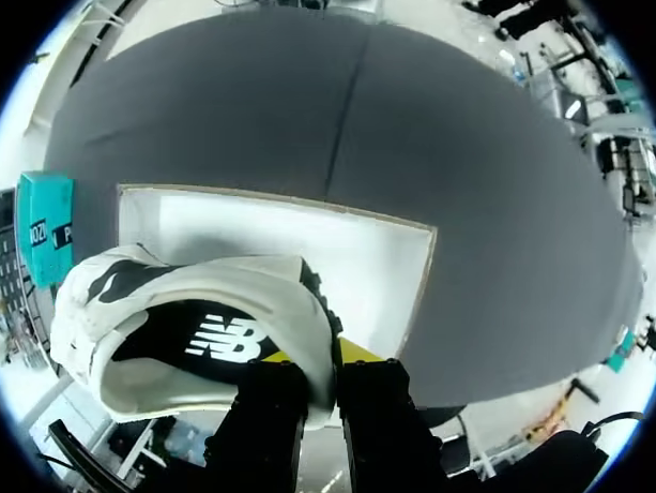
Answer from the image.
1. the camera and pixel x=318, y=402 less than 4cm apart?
no
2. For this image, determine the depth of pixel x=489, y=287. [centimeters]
30.7cm.
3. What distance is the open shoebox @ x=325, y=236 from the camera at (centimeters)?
Somewhere near 29.6cm.
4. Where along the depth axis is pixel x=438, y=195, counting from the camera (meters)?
About 0.283m from the camera.
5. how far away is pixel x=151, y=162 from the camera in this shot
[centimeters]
Depth: 27.7cm.
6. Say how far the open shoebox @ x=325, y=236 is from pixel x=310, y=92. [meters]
I'd say 0.203m.
